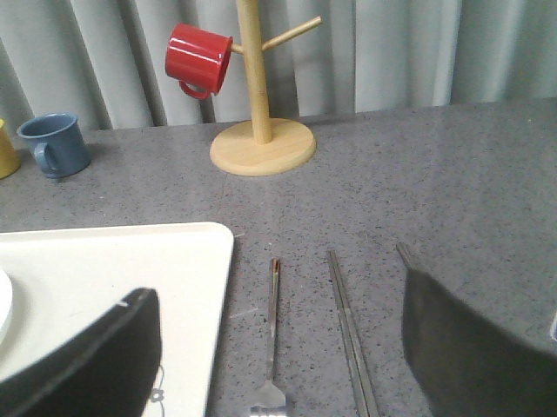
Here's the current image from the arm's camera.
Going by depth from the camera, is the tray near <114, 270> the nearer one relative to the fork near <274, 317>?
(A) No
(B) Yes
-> (A) No
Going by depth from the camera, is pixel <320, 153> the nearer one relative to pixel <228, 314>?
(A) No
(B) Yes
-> (A) No
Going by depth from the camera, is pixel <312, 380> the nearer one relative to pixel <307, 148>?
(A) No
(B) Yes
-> (B) Yes
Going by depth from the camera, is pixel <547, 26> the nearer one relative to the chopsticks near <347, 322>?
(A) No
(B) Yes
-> (A) No
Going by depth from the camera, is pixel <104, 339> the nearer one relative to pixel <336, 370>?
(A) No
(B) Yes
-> (B) Yes
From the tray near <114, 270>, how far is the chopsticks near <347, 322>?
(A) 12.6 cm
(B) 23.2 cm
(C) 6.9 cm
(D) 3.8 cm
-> (B) 23.2 cm
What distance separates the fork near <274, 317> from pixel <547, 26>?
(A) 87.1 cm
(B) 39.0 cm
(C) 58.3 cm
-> (C) 58.3 cm
